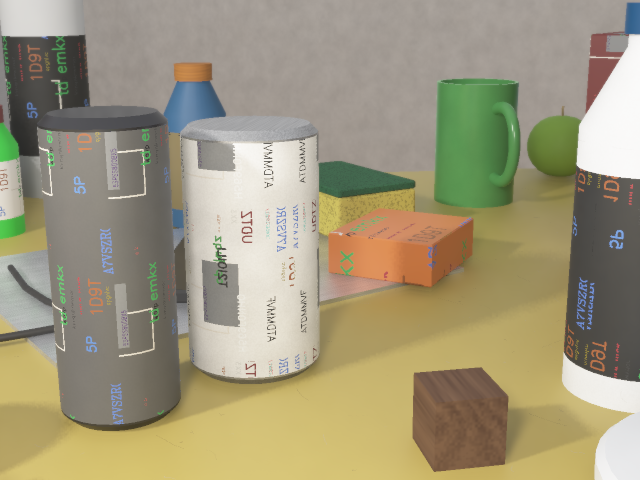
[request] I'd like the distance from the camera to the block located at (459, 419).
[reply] ~13.6 in
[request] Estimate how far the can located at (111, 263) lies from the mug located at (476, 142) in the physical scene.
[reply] ~19.3 in
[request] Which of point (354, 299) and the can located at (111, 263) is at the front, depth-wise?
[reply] the can located at (111, 263)
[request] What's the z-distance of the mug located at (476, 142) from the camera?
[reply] ~31.1 in
